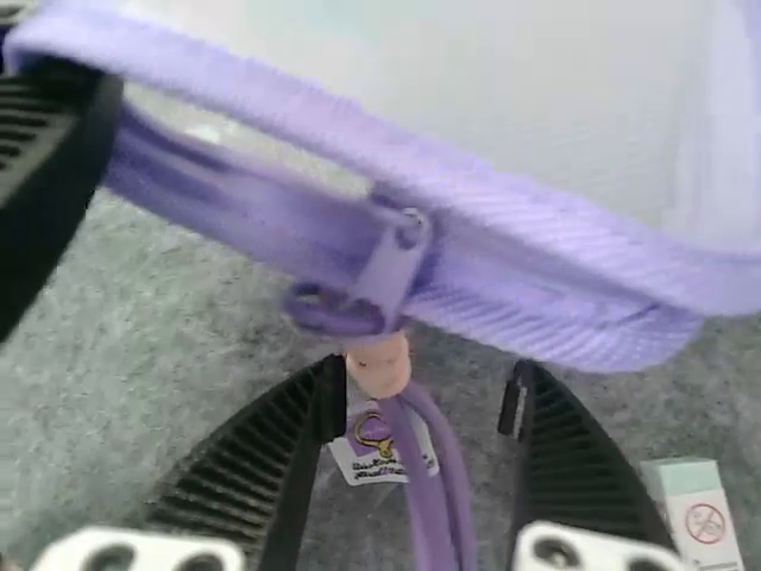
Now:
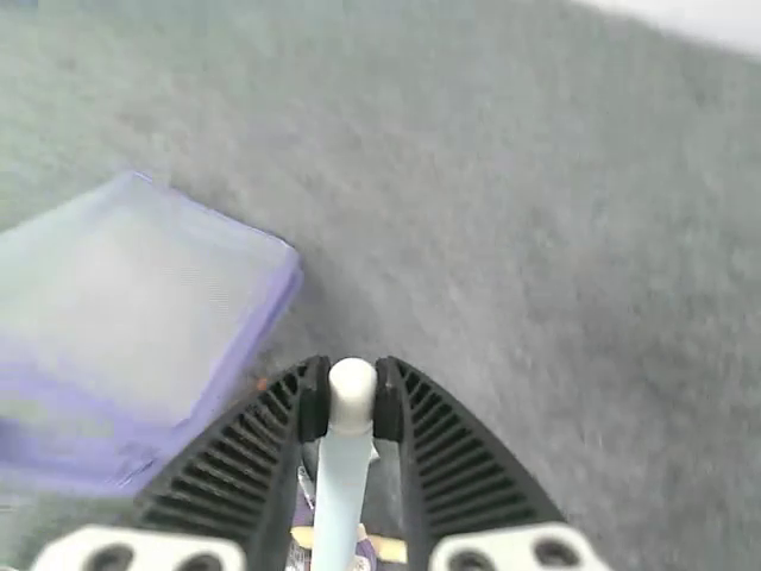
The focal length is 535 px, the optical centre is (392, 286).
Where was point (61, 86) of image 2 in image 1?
out of view
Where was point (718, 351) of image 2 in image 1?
out of view
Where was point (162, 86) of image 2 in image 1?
out of view
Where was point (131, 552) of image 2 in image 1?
on the gripper
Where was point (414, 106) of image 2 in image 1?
out of view
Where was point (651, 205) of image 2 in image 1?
out of view
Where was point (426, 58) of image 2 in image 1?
out of view
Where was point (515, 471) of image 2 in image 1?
on the gripper
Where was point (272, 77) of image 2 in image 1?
out of view
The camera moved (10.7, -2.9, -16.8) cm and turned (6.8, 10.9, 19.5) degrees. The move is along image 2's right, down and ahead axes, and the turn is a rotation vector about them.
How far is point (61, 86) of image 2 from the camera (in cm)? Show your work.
Match in image 1: out of view, so can't triangulate
Depth ≈ 42.0 cm
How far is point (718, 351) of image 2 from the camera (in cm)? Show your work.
Match in image 1: out of view, so can't triangulate
Depth ≈ 34.8 cm
